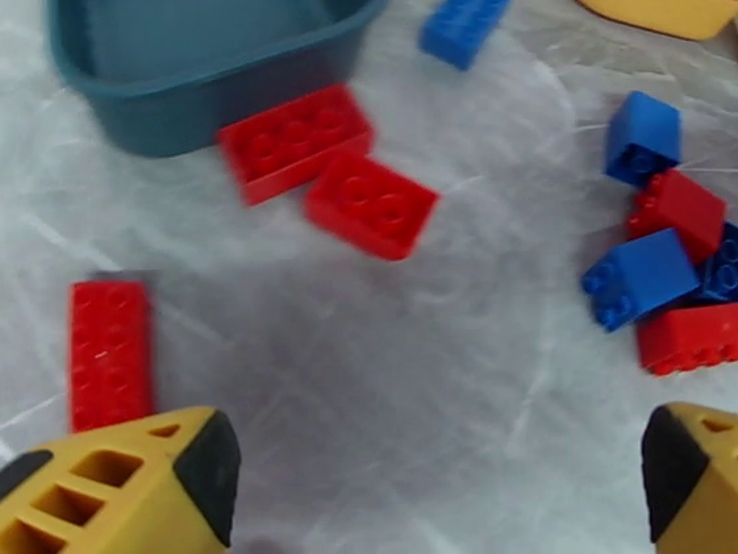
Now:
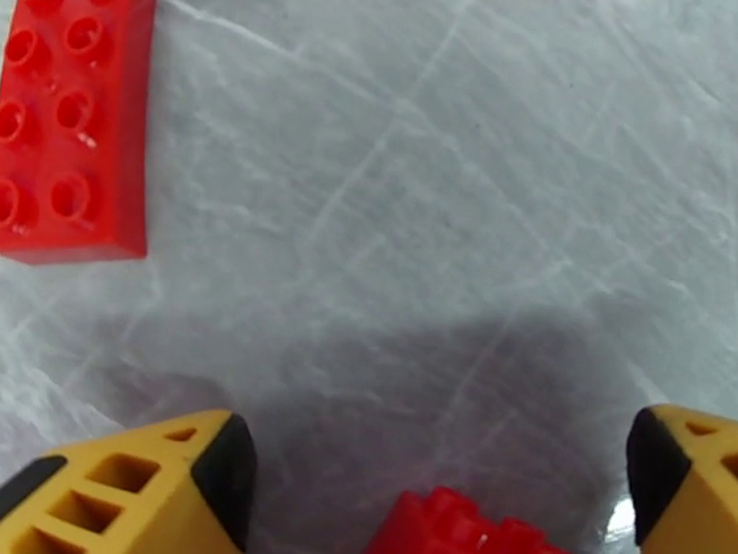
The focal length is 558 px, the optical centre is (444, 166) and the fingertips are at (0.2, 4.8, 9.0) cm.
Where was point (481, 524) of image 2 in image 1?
out of view
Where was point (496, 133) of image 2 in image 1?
[340, 392]
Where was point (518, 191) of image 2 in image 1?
[352, 424]
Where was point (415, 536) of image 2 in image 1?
out of view
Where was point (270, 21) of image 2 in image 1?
[215, 322]
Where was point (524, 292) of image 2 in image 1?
[350, 479]
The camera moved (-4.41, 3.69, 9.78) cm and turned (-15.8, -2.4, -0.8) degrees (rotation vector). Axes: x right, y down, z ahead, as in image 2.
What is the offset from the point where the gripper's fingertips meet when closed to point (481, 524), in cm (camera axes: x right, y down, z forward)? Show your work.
In image 1: out of view, so can't triangulate
Estimated depth ≈ 7.5 cm
Right of the camera ≈ 0.6 cm
Down from the camera ≈ 5.8 cm
Offset = (right, down, depth) - fingertips = (0.6, 5.8, 7.5) - (0.2, 4.8, 9.0) = (0.4, 1.0, -1.5) cm
Between the fingers? yes
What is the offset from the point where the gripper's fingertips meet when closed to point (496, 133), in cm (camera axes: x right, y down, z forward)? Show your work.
In image 1: (340, 392)
Lens distortion: too large to triangulate
Estimated depth ≈ 12.1 cm
Right of the camera = (x - centre x) · depth / focal length = (496 - 444) · 12.1 / 558 = 1.1 cm
Down from the camera = (y - centre y) · depth / focal length = (133 - 166) · 12.1 / 558 = -0.7 cm
Offset = (right, down, depth) - fingertips = (1.1, -0.7, 12.1) - (0.2, 4.8, 9.0) = (0.9, -5.5, 3.1) cm
Between the fingers? no
